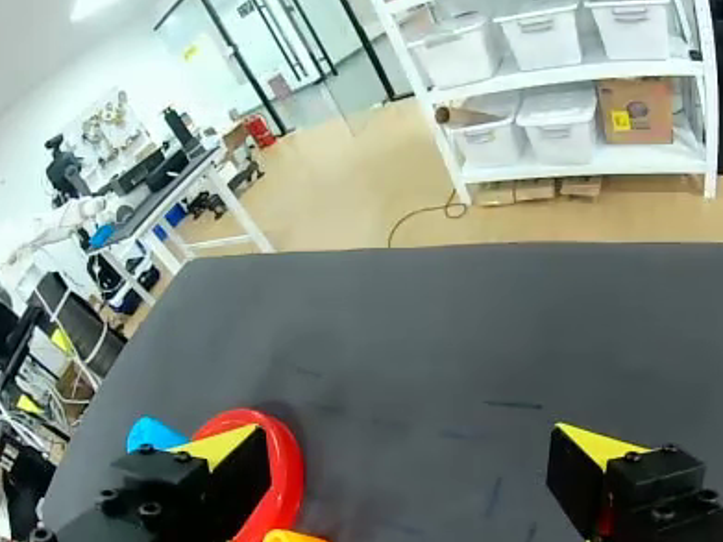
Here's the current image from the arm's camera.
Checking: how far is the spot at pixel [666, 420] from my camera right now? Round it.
7 inches
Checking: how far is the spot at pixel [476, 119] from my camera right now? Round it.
56 inches
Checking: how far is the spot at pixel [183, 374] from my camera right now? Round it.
21 inches
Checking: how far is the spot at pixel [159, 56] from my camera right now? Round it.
153 inches
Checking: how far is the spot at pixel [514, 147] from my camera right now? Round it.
55 inches
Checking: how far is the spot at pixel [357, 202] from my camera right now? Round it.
89 inches
